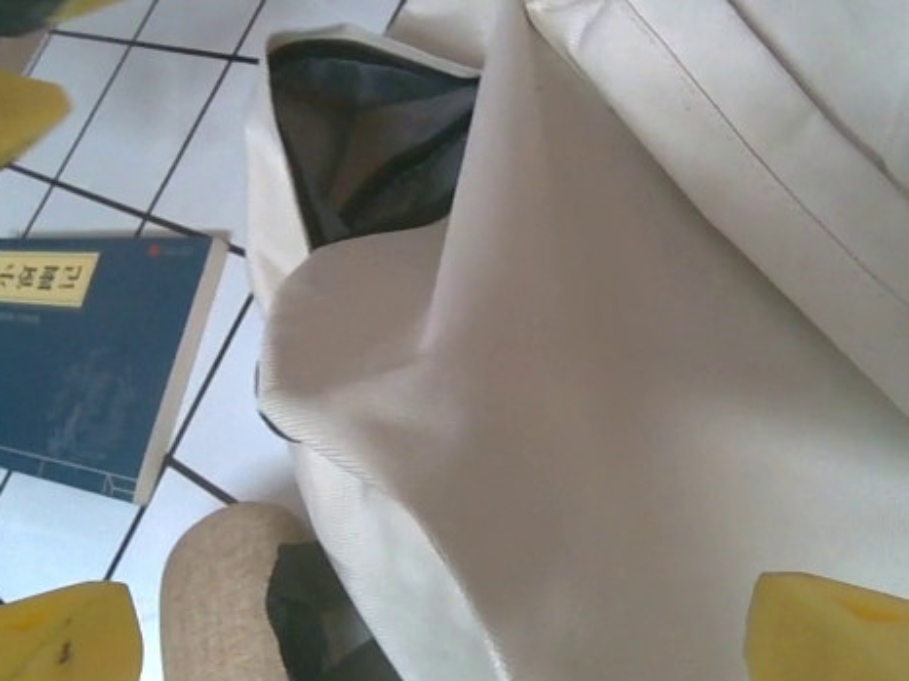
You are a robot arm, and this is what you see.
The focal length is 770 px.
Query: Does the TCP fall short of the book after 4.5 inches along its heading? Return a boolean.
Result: True
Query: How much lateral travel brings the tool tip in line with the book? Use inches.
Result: left by 7.0
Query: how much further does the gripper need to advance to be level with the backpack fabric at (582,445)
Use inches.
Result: 3.5
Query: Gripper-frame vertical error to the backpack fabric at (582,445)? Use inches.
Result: down by 1.4
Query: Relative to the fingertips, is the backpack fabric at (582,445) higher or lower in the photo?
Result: Higher
